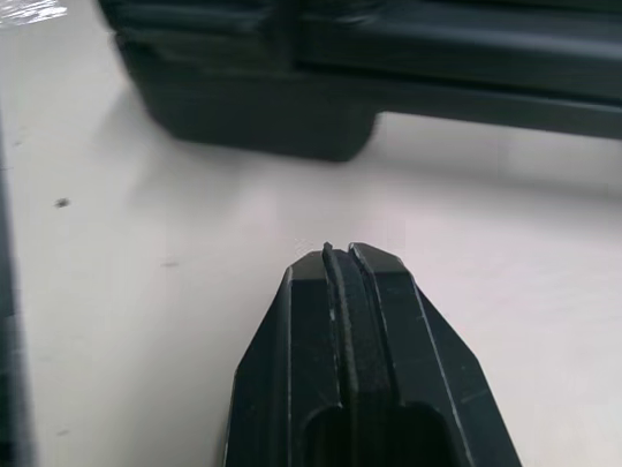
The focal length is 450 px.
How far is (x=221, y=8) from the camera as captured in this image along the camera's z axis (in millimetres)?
90

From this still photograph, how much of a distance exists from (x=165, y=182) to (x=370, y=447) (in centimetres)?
9.5

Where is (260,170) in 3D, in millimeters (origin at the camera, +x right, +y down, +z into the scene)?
(-14, -18, 127)

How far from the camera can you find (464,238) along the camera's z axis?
0.110m

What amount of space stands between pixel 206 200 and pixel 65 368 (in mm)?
52

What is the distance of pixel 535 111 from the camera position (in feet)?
0.311

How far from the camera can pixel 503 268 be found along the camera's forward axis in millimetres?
106

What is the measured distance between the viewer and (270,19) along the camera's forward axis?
0.290 ft

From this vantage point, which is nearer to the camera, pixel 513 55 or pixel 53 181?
pixel 513 55

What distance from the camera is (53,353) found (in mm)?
98

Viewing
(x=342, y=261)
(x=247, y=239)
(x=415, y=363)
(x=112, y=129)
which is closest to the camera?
(x=415, y=363)

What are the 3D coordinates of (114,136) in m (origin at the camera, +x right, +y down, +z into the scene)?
(-0.062, -0.031, 0.143)

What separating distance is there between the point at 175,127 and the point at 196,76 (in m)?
0.027

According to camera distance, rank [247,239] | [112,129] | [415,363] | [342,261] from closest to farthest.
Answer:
[415,363] < [342,261] < [247,239] < [112,129]

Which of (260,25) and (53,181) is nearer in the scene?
(260,25)

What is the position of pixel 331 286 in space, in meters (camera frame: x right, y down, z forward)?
(0.003, 0.009, 0.072)

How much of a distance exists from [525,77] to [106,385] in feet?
0.347

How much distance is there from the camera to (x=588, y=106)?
0.091m

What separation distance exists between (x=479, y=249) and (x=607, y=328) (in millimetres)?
31

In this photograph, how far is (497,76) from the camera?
91mm

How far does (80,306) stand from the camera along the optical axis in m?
0.105

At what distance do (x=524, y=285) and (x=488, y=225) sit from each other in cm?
1.7

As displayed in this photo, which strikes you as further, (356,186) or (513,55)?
(356,186)
